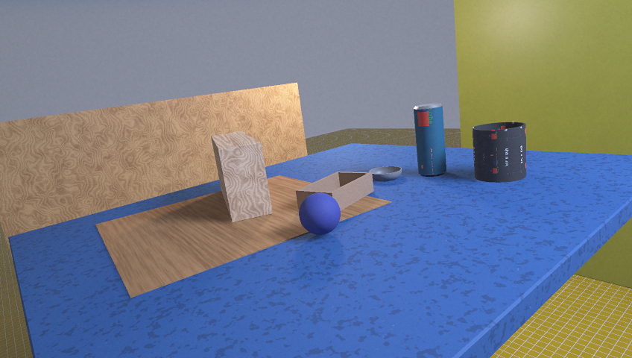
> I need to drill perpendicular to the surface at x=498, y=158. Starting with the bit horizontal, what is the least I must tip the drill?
0°
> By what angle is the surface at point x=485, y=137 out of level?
90°
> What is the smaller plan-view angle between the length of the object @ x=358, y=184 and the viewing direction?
39°
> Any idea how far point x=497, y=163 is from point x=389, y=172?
8.6 inches
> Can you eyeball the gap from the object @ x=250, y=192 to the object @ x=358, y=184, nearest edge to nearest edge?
1.7 inches
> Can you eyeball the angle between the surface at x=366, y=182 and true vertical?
0°
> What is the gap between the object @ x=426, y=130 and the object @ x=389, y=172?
1.2 inches
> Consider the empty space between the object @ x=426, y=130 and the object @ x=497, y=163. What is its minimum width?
2.2 inches
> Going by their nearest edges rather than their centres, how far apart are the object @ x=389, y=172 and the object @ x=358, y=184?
2.3 inches
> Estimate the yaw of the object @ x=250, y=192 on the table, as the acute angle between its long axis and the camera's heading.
15°
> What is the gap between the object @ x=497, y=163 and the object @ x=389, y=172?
5.2 inches
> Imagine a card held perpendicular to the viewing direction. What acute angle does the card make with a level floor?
77°
